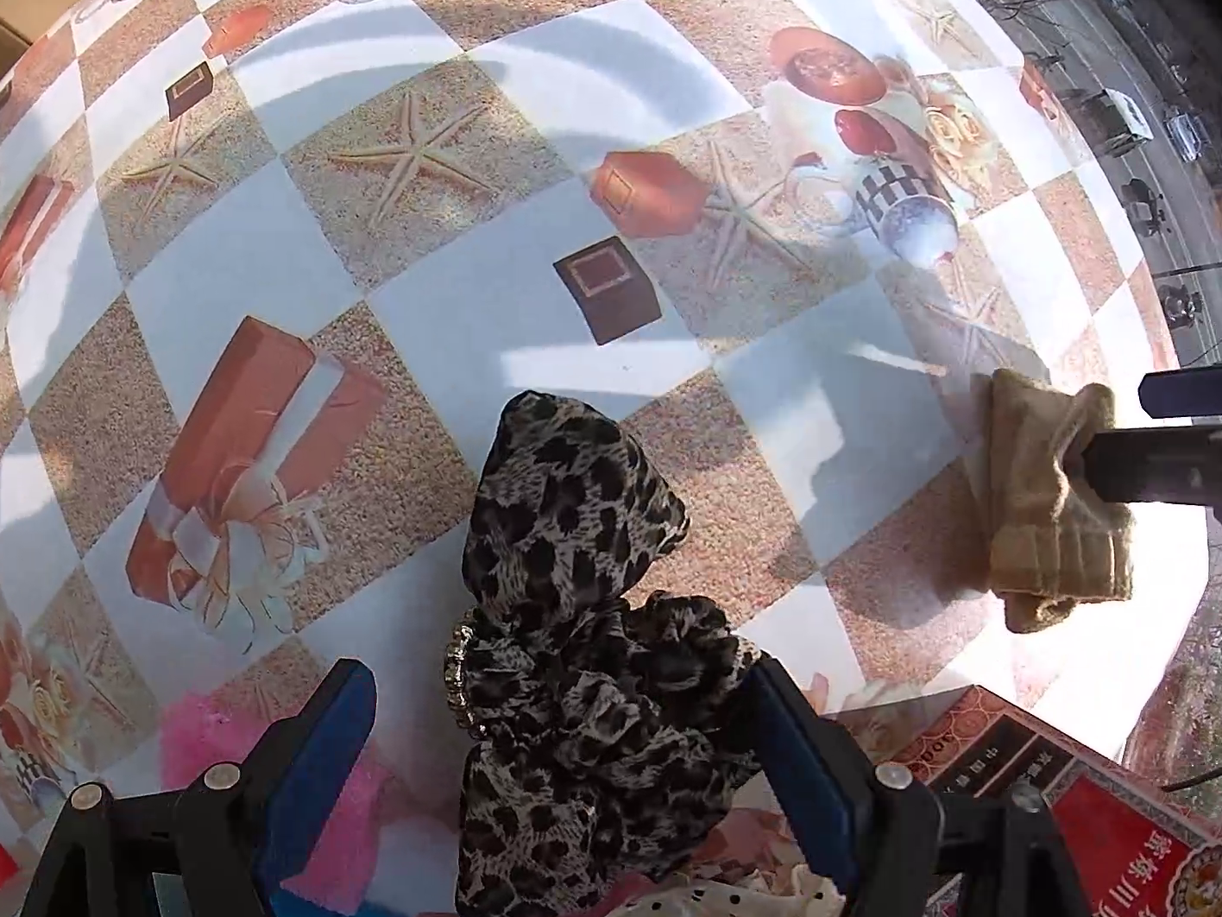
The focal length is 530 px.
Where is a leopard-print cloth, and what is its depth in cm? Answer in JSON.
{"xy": [610, 756], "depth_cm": 9.8}
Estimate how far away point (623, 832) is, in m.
0.099
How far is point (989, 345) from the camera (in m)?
0.130
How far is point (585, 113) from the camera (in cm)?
11.8
